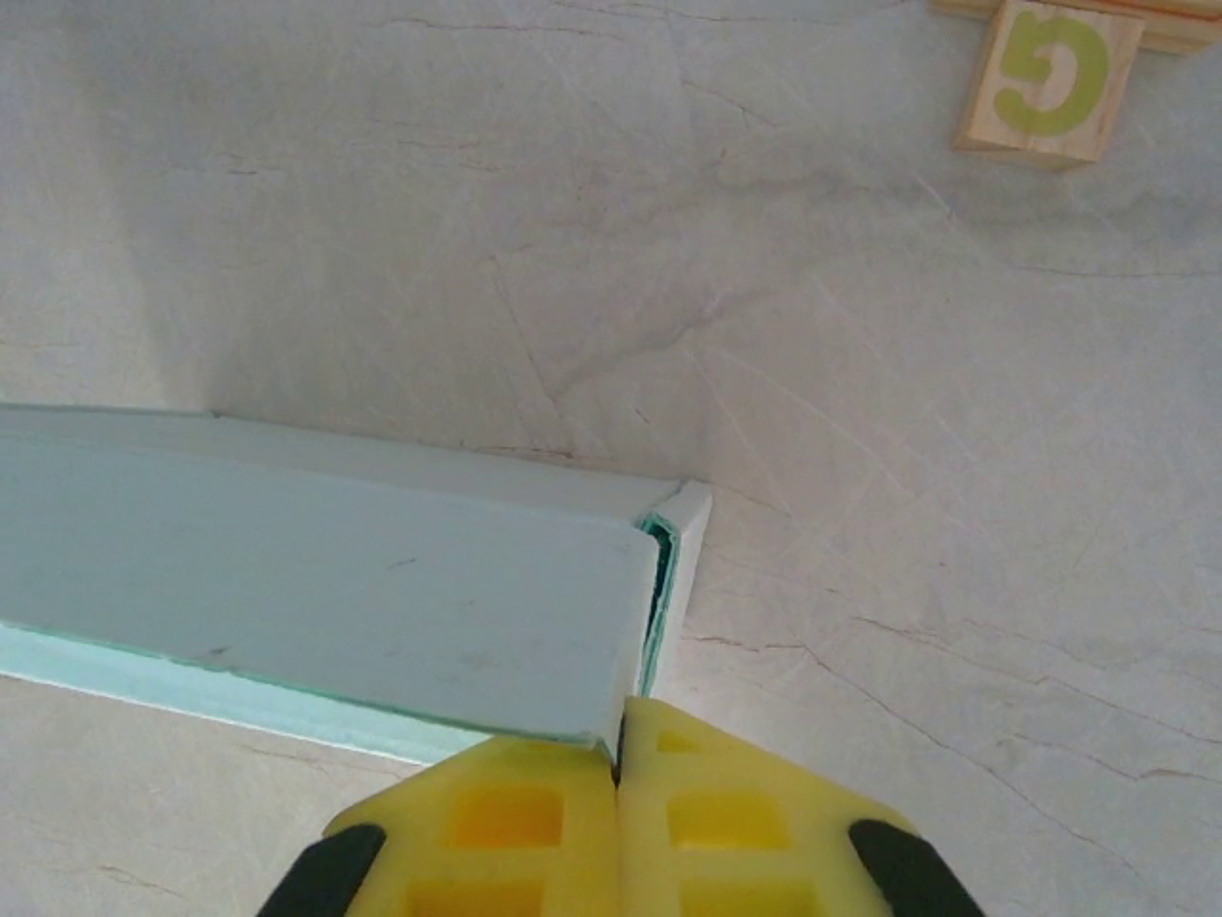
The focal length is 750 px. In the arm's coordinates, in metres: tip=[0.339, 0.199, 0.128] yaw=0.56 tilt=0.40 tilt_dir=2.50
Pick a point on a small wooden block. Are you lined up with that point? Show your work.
Small wooden block: pixel (1041, 73)
Going straight down, the gripper lands at: (676, 553)
Error right in the image ~ 0.082 m
Error up in the image ~ 0.114 m
Image right, in the arm's axes = (cos(yaw), sin(yaw)) = (cos(0.56), sin(0.56)) = (0.847, 0.531)
Image up, in the arm's axes = (-sin(yaw), cos(yaw)) = (-0.531, 0.847)
Move = error right * image right + error up * image up = 0.082 * (0.847, 0.531) + 0.114 * (-0.531, 0.847) = (0.009, 0.140) m
New position = tip + move = (0.339, 0.199) + (0.009, 0.140) = (0.348, 0.339) m
Distance to move = sqrt(0.009**2 + 0.140**2) = 0.140 m
Lined up (within 0.02 m)? 0.140 >= 0.02, so no
